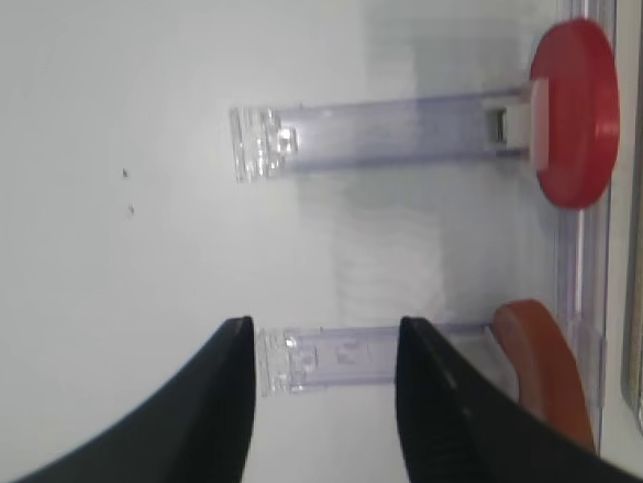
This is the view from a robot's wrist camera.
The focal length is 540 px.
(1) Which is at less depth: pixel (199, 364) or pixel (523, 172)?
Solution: Pixel (199, 364) sits closer.
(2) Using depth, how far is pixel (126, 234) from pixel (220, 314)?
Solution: I get 68 mm.
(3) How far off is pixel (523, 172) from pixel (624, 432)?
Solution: It comes to 165 mm.
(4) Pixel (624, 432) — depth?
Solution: The camera is 317 mm from pixel (624, 432).
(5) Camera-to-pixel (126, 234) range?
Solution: It's 300 mm away.
